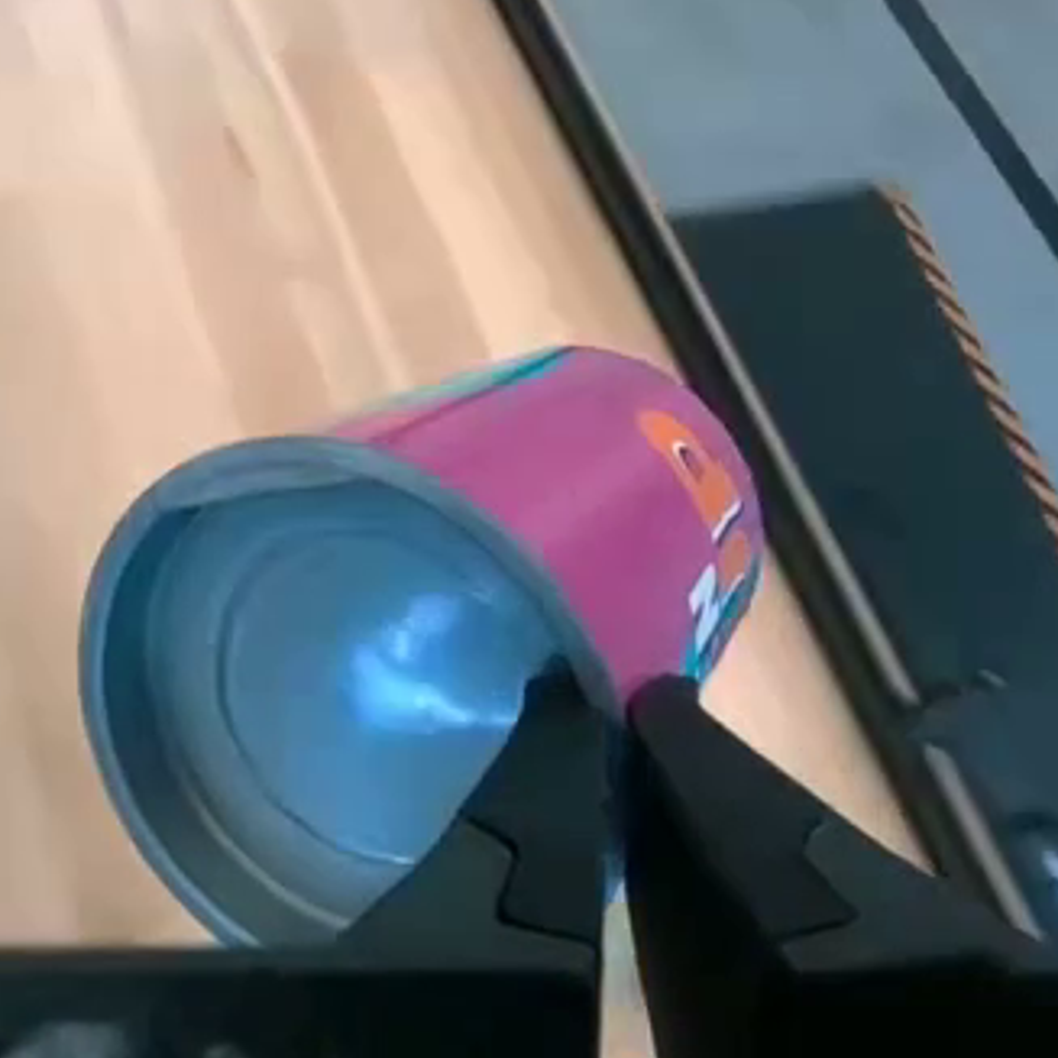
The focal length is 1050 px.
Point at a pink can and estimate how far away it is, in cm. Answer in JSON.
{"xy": [344, 584], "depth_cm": 11.6}
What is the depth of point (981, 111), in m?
1.880
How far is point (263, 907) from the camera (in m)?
0.121
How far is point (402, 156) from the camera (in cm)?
62.1
